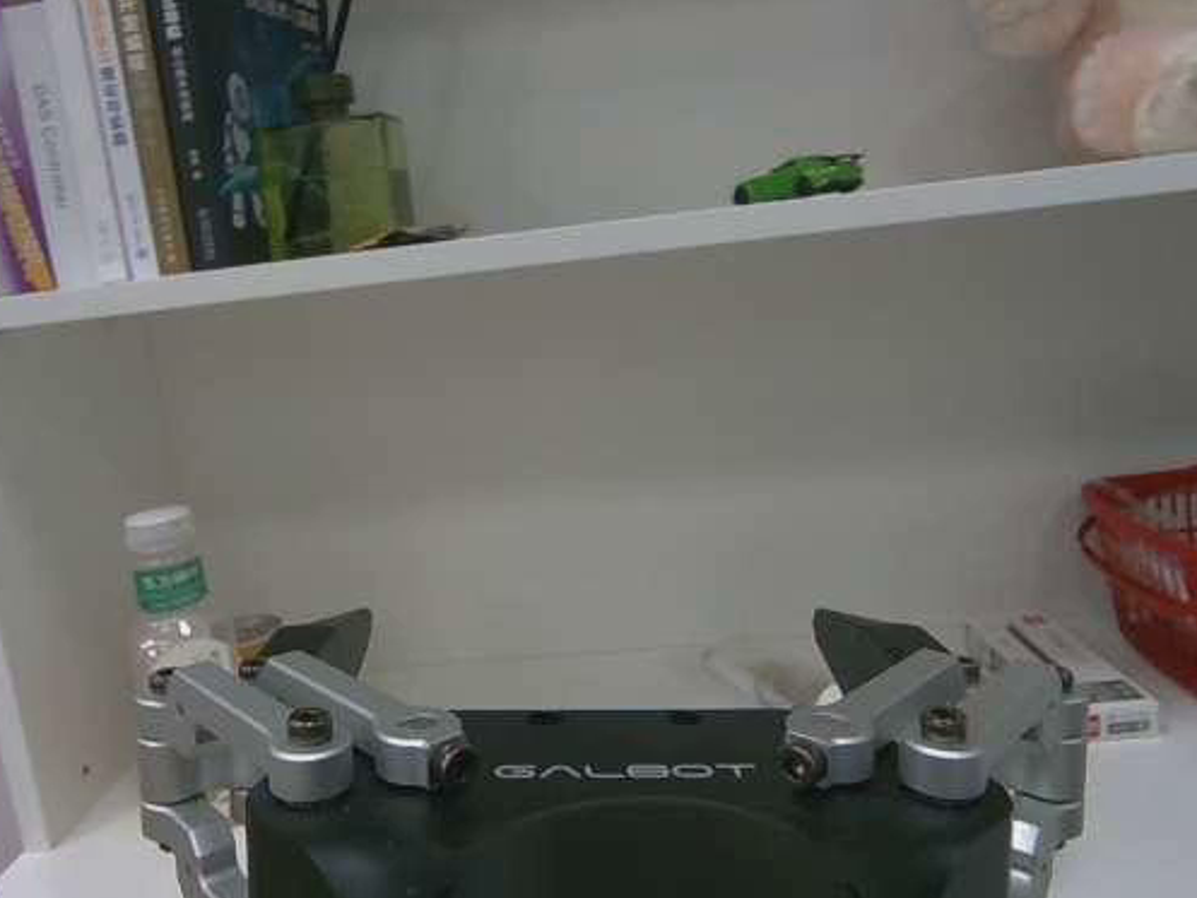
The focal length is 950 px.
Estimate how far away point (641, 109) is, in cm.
70.8
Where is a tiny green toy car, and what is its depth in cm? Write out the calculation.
Pixel: (808, 174)
Endpoints: (738, 185), (863, 169)
Apparent size = sqrt((863 - 738)**2 + (185 - 169)**2) = 126 px
Real size ~ 7.2 cm
Depth = focal length * real size / apparent size = 950 * 7.2 / 126 = 54.3 cm
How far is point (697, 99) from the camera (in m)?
0.703
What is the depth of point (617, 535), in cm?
77.0
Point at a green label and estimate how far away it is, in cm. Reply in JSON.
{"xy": [164, 591], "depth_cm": 57.2}
